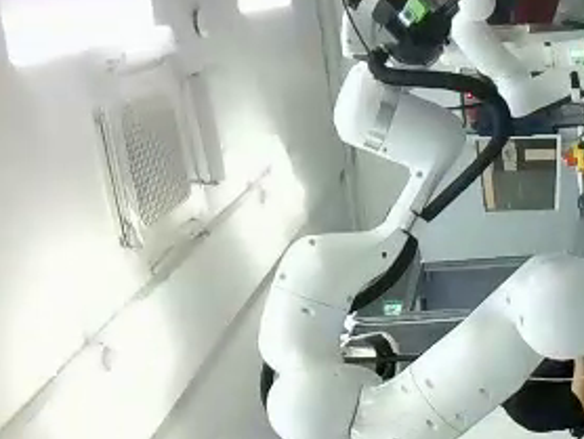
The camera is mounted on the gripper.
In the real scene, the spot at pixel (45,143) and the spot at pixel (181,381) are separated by 1.17 metres, point to point.
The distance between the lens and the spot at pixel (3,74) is 2.31 metres.
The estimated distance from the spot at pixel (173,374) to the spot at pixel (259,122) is 1.59 metres.
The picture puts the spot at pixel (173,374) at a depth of 3.03 metres.
